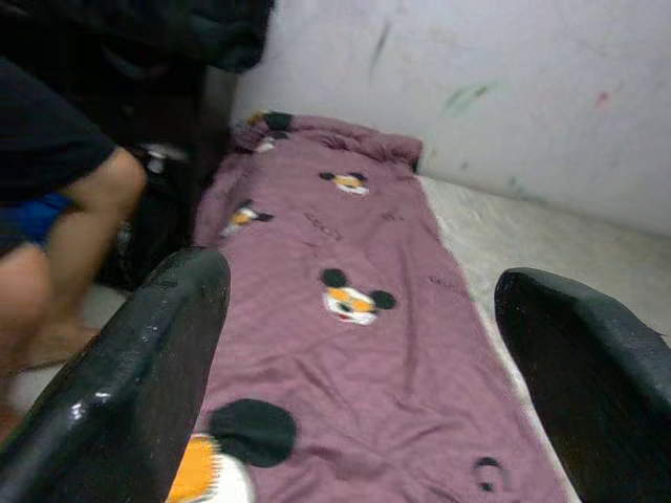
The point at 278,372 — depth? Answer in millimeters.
About 528 millimeters
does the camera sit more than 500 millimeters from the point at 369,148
Yep
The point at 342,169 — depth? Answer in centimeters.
About 112.7 centimeters
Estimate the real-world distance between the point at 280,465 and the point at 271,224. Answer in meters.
About 0.481 meters
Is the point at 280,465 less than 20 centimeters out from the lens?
Nope
